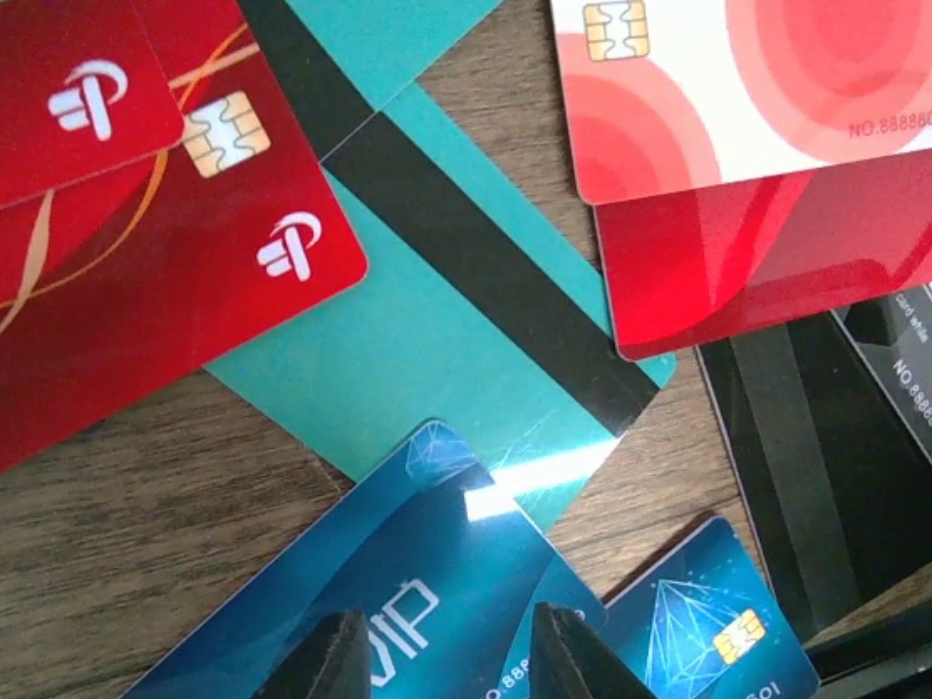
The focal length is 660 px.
Explaining to a person looking back at the camera: is the black card @ (849, 507) on their left or right relative to the blue credit card @ (428, 548)?
=> left
Under the rule 'ignore the red card @ (74, 300) unless it is the nearer of it and the black card @ (849, 507) to the lens', is the red card @ (74, 300) ignored?
=> no
Which direction, as seen by the camera, would carry the red card @ (74, 300) away from the blue credit card @ (428, 548) rather than toward it: left or right?
=> left
If a ripple spread out evenly in all directions from the camera, which object would it pass first, the red card @ (74, 300) or the black card @ (849, 507)?
=> the red card
Measuring x from the photo's centre, increasing to the right, is the black card @ (849, 507)'s horizontal error negative or positive?
=> positive
